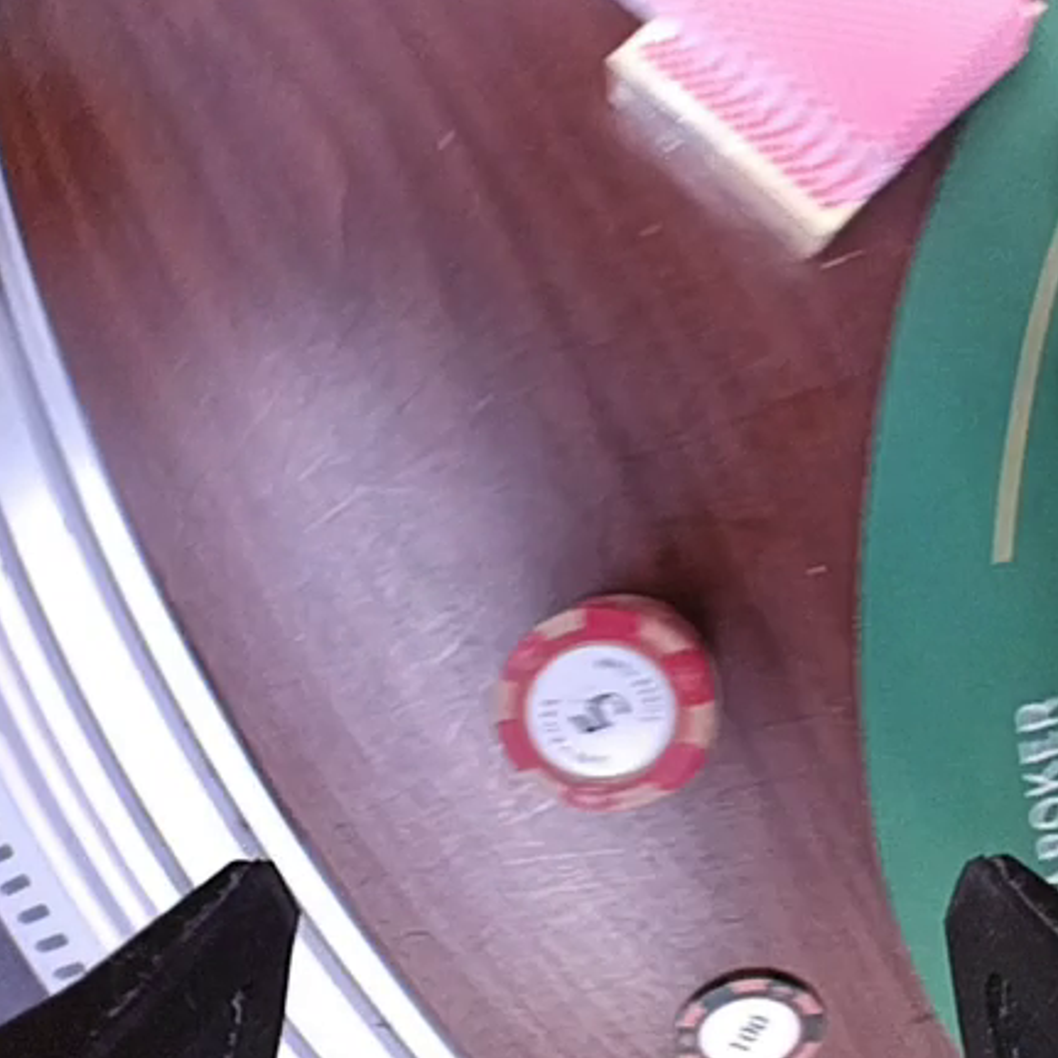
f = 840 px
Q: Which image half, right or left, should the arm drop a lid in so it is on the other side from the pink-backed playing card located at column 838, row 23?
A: left
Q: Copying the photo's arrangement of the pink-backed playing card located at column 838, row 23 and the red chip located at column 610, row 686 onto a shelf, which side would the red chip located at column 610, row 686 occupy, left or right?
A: left
